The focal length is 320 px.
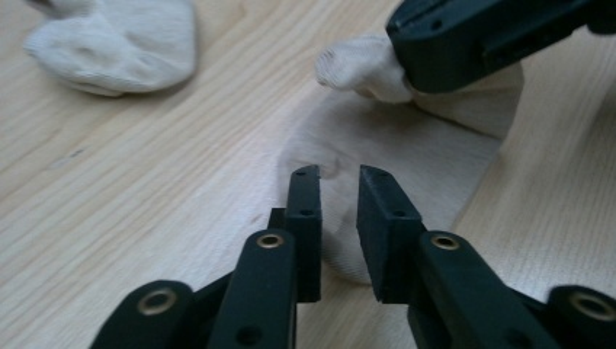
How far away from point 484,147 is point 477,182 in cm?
1.9

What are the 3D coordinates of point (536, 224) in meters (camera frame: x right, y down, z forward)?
(0.091, 0.020, 0.125)

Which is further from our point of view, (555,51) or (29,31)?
(29,31)

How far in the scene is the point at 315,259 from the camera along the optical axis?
7.4 centimetres

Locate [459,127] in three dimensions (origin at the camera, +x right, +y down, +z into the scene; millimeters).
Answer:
(70, -22, 144)

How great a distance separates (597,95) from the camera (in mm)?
159

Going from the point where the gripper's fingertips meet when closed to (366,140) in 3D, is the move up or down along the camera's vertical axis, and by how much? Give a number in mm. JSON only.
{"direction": "up", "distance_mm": 23}

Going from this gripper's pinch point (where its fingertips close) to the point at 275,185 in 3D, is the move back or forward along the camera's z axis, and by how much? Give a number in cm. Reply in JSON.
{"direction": "forward", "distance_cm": 2.4}

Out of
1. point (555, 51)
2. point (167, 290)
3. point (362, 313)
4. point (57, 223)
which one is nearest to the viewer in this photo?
point (167, 290)

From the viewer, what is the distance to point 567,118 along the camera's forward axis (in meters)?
0.152

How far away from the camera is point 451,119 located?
0.143 m

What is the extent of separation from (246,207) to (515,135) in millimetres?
128

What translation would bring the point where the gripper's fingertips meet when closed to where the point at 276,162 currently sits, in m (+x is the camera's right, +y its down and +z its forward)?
(-0.024, -0.013, 0.031)

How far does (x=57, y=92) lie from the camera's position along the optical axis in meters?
0.173

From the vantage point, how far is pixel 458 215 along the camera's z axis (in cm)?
12.8

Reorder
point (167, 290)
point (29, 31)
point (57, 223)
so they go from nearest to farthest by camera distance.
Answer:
point (167, 290)
point (57, 223)
point (29, 31)

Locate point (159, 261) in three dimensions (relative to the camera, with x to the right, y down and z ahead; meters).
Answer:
(-0.058, 0.034, 0.123)

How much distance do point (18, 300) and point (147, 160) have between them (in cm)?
7.0

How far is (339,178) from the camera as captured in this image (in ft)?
0.405

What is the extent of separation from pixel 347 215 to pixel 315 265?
0.123 ft

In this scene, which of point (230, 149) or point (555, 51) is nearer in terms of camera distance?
point (230, 149)

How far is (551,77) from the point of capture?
16.6 cm

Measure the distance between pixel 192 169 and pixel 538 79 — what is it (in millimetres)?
183

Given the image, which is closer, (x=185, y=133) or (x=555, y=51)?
(x=185, y=133)

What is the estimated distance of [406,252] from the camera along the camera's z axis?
7.4cm

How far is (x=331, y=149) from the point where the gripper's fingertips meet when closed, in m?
0.029
